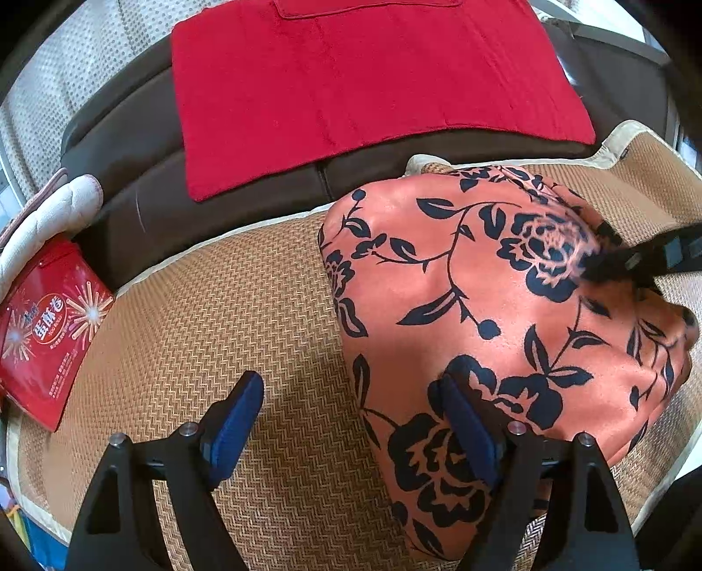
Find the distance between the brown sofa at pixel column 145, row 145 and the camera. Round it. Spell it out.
thirty-seven centimetres
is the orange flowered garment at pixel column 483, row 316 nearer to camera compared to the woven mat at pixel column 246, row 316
yes
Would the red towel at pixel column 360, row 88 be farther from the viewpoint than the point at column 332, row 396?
yes
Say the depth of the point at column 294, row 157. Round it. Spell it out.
thirty-nine centimetres
